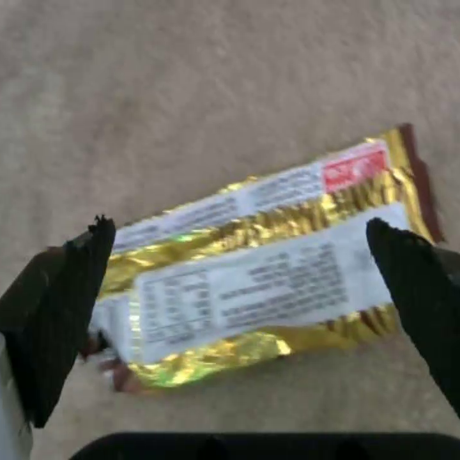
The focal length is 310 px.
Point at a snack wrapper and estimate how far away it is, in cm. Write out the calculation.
Pixel: (283, 280)
Edges: (102, 332), (434, 216)
Span in pixels = √((434 − 102)² + (332 − 216)²) = 352 px
Actual span ≈ 15.9 cm
Distance = focal length × actual span ÷ span in pixels = 310 × 15.9 ÷ 352 = 14.0 cm
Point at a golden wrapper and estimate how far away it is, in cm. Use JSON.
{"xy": [404, 184], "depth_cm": 14.4}
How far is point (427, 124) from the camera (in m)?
0.150
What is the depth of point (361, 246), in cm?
13.7
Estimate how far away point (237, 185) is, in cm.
15.9
